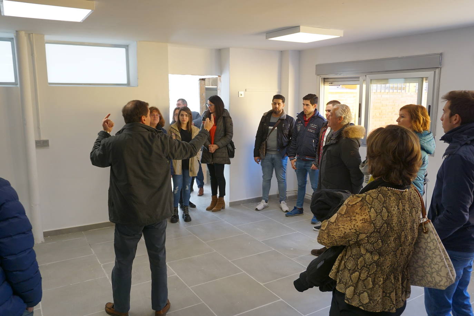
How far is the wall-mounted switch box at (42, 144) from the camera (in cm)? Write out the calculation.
Edges: (35, 144), (49, 143)
Physical size ≈ 16.4 cm
Apparent size = √((49 − 35)² + (144 − 143)²) = 14 px
Focal length ≈ 360 px
Distance from the camera = focal length × physical size / apparent size = 360 × 16.4 / 14 = 421.7 cm
